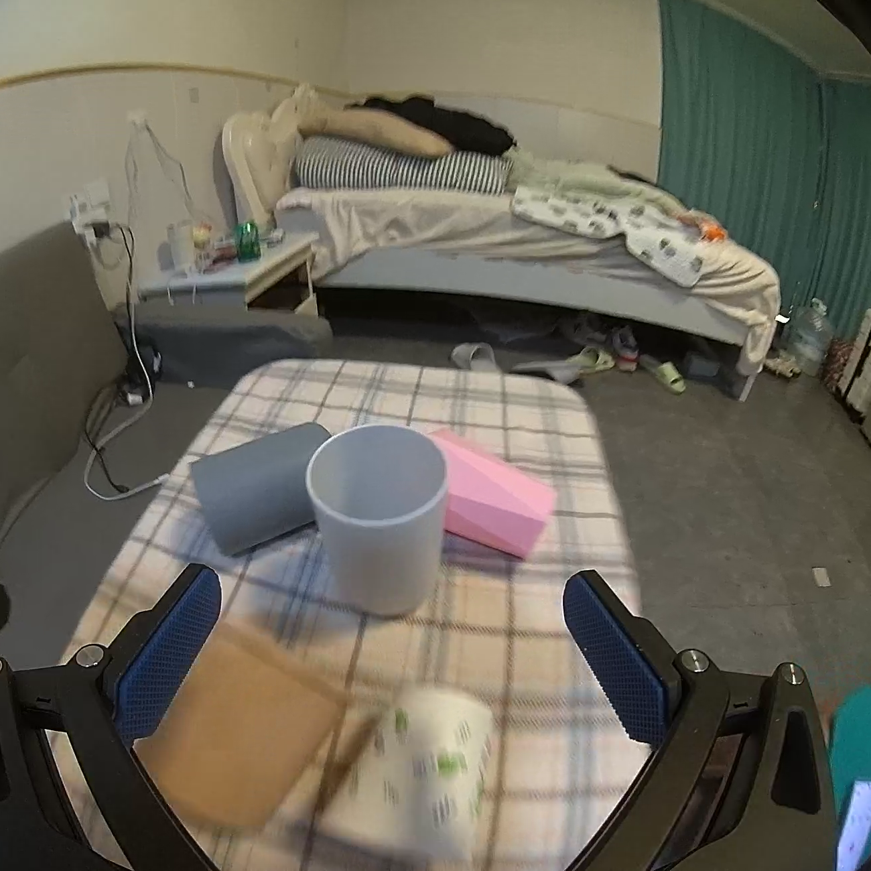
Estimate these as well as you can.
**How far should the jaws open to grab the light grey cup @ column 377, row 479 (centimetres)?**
6.1 centimetres

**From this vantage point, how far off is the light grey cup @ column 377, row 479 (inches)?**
9.4 inches

